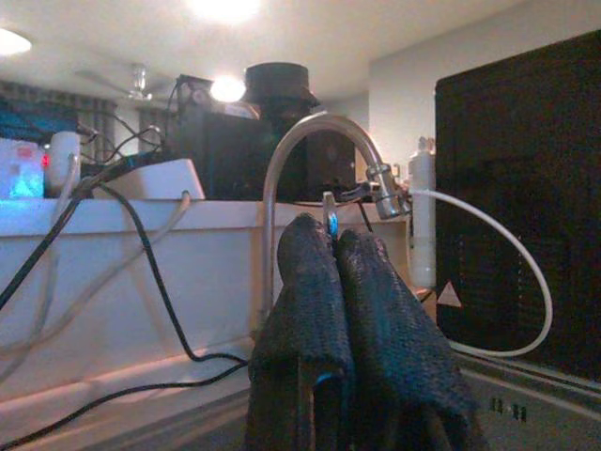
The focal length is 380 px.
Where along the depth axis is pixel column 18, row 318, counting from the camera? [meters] approx. 0.359 m
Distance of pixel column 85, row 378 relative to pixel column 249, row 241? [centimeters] approx. 25.0 cm
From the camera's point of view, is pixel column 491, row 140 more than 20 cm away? yes
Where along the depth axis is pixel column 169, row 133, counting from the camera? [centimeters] approx. 64.3 cm
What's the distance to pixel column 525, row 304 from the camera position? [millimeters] approx. 544 mm
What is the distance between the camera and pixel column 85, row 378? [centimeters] approx. 40.5 cm
